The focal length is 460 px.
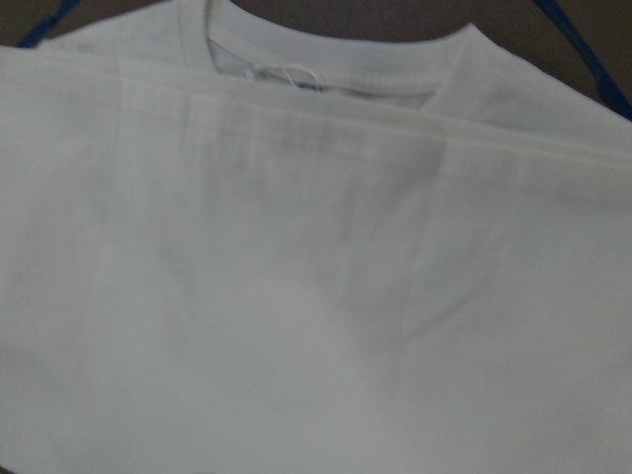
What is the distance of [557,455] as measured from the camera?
240 millimetres

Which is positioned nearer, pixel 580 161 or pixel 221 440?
pixel 580 161

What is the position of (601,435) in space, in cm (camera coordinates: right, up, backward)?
(14.7, -10.4, -23.5)

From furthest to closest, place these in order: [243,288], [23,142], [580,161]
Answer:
1. [23,142]
2. [243,288]
3. [580,161]

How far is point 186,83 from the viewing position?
0.966 feet

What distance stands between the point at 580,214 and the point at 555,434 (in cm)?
11.7

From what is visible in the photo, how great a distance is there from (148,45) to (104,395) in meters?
0.24

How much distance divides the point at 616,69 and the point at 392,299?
168 mm

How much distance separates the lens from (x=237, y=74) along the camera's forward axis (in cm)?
28.5

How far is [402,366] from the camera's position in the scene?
0.26 meters

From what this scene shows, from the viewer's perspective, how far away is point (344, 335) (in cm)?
26.8

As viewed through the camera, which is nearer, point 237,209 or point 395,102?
point 395,102

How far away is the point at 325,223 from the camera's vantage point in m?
0.27

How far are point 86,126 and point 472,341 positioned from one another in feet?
0.94

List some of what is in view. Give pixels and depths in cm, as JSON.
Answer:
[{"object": "neckline", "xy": [327, 74], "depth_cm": 27.4}]

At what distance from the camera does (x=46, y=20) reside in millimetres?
327

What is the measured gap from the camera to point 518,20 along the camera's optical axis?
0.25m

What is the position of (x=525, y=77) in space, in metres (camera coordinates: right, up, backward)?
(0.113, 0.085, -0.246)
